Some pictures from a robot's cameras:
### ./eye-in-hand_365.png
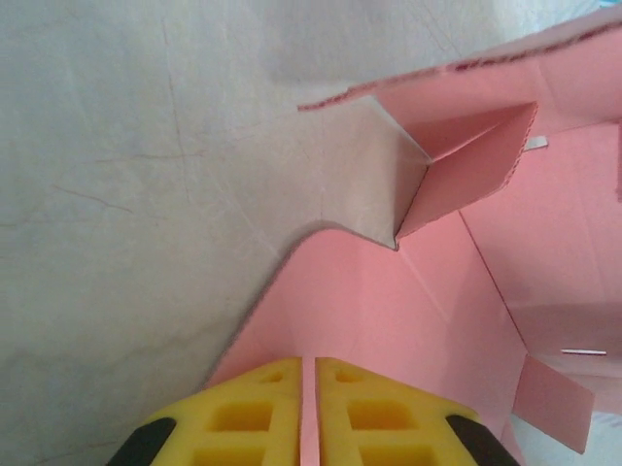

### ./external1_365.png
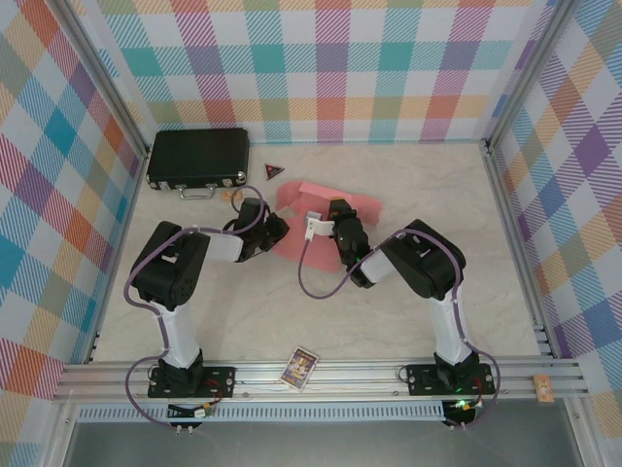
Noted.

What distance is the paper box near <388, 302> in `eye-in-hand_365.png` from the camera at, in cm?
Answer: ~12.8 centimetres
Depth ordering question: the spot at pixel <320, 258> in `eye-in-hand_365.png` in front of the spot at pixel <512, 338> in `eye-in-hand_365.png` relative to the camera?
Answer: Yep
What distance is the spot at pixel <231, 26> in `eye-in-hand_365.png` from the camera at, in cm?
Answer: ~8.5 centimetres
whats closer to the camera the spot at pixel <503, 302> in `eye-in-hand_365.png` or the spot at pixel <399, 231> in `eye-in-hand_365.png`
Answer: The spot at pixel <399, 231> in `eye-in-hand_365.png`
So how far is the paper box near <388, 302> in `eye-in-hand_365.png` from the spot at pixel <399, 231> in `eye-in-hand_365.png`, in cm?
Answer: ~2.4 centimetres
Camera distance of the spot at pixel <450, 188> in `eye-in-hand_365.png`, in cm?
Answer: ~12.0 centimetres
